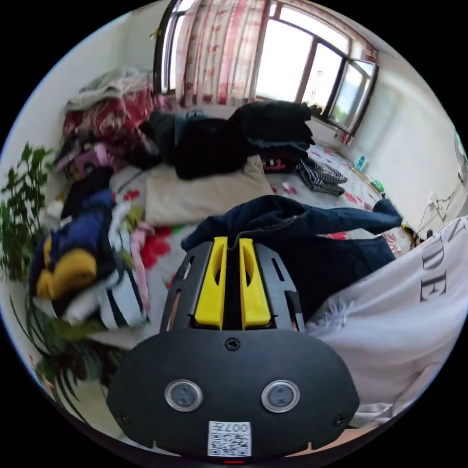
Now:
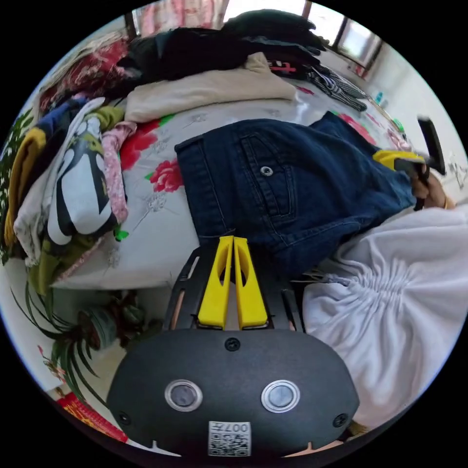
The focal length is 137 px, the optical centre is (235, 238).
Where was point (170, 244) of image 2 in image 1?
hidden
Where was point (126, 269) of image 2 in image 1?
hidden
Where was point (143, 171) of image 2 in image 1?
[160, 277]
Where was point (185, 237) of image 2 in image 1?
hidden
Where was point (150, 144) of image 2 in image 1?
[165, 253]
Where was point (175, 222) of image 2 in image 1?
hidden
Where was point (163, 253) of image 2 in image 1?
hidden
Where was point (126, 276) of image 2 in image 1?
hidden
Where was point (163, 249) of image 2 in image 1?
hidden
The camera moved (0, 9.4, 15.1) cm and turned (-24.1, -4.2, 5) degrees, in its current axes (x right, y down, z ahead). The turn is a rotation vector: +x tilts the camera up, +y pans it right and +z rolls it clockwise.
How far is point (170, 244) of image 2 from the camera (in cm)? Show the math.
In image 1: hidden, so can't triangulate
Depth ≈ 17.3 cm
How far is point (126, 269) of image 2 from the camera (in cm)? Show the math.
In image 1: hidden, so can't triangulate
Depth ≈ 16.7 cm
